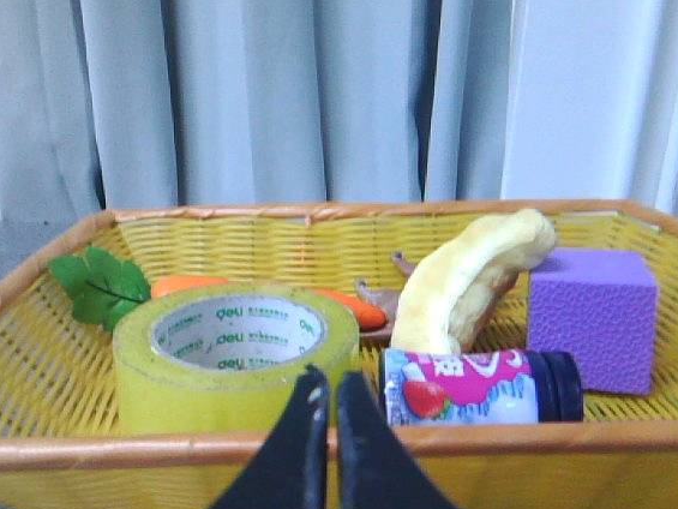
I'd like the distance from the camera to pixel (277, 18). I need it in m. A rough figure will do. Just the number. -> 0.58
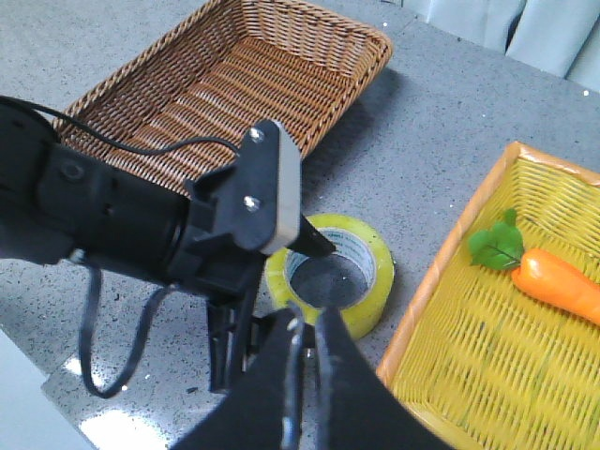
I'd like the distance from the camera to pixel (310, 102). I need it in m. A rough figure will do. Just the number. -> 0.55
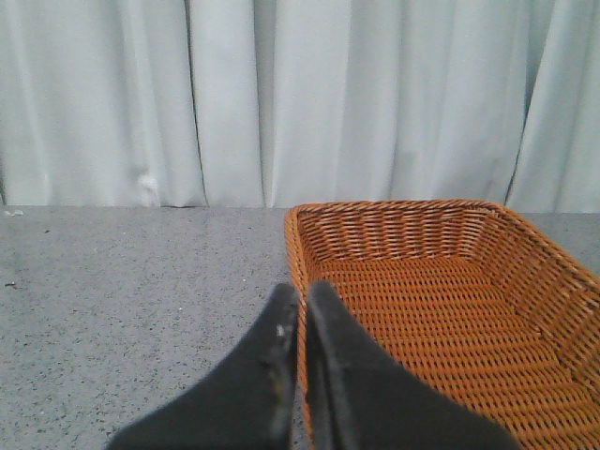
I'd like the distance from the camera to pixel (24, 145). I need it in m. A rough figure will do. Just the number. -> 0.62
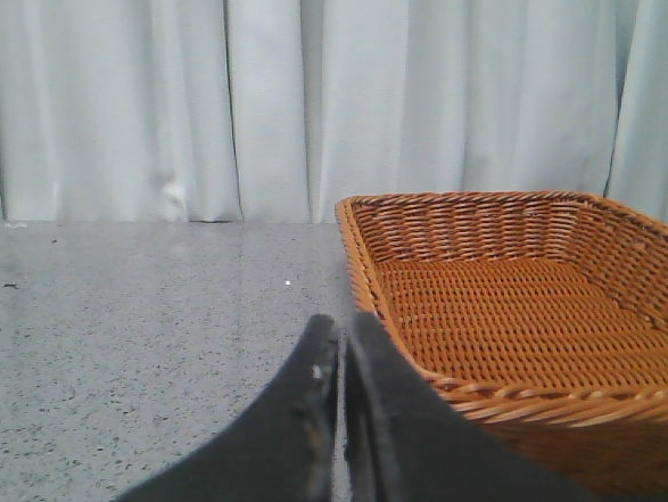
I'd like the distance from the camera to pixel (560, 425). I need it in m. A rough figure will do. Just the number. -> 0.19
